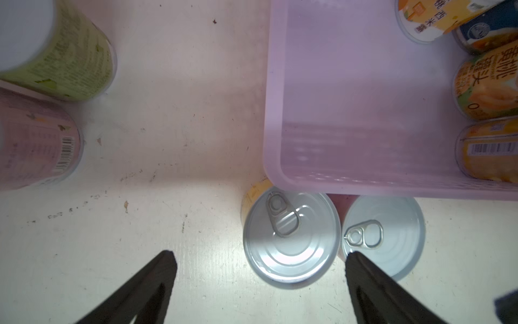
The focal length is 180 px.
required lateral move for the pull-tab lid located at (292, 224):
right
gripper advance to level with the pull-tab lid located at (292, 224):
4 centimetres
